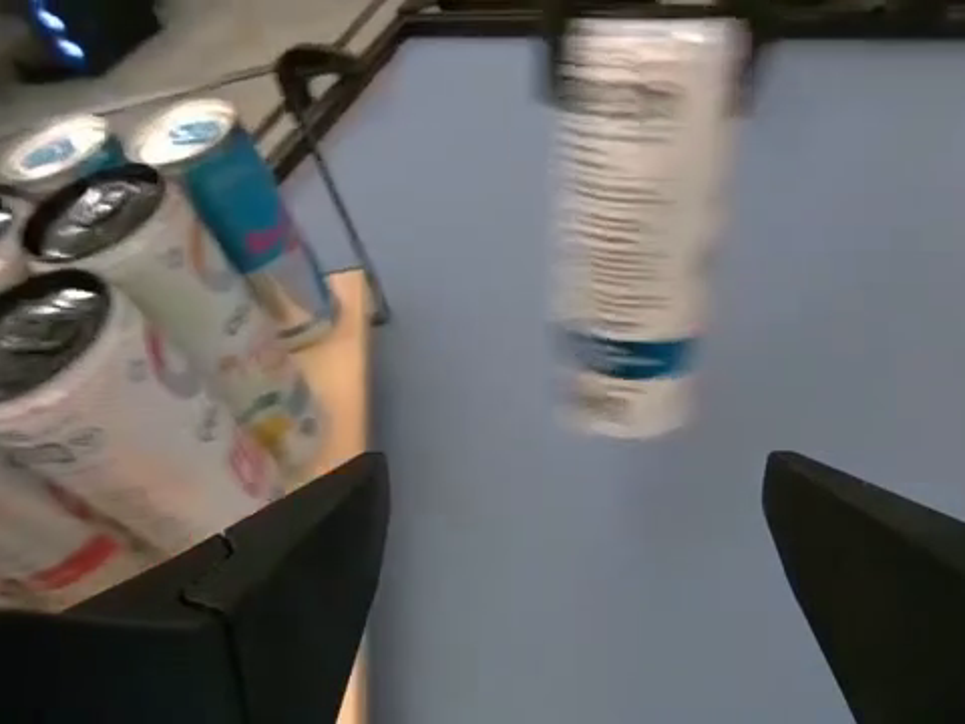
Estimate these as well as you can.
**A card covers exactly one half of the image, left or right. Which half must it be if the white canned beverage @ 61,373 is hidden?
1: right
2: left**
2

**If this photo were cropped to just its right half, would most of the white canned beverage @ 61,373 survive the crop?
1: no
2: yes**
1

